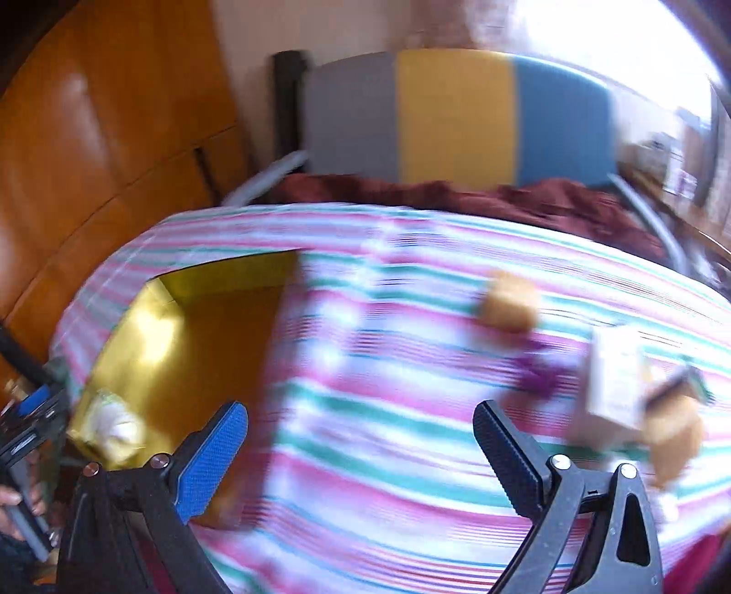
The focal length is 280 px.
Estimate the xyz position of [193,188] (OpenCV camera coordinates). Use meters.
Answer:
(-0.728, -0.575, 0.983)

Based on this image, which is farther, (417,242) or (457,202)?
(457,202)

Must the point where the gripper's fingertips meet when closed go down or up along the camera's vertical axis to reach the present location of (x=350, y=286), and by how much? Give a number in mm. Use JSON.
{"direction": "up", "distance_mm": 74}

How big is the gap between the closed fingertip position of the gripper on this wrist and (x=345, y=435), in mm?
96

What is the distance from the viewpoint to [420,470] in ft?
0.590

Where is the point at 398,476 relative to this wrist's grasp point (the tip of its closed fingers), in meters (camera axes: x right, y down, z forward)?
(0.027, 0.077, 0.049)

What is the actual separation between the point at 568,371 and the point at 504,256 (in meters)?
0.178

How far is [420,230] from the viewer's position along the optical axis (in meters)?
0.385

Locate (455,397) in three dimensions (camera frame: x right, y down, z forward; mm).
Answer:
(79, 64, 215)

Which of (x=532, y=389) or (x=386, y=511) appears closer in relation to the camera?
(x=386, y=511)

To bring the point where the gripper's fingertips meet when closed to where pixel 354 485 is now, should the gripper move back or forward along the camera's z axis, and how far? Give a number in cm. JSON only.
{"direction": "forward", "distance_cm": 4.9}

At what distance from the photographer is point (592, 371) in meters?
0.169

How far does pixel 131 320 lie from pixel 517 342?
1.582 ft

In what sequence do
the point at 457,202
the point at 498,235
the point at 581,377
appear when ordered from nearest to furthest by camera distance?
the point at 581,377, the point at 498,235, the point at 457,202

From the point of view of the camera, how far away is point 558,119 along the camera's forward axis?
52.5 centimetres

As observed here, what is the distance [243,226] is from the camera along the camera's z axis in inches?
19.44

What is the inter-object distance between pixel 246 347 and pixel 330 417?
128mm

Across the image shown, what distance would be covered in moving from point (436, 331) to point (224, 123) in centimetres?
143.0

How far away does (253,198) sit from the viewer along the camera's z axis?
744 mm

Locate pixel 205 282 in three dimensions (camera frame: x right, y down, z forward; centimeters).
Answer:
(-21.1, -5.1, 34.4)

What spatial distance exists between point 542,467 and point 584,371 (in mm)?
208

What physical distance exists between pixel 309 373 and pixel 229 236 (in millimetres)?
370

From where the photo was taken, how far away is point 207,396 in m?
0.251

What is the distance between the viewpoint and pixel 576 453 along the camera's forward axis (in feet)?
0.519

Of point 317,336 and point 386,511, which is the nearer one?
point 386,511

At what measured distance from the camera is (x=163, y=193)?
842mm

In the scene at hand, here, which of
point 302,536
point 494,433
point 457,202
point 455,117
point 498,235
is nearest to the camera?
point 494,433
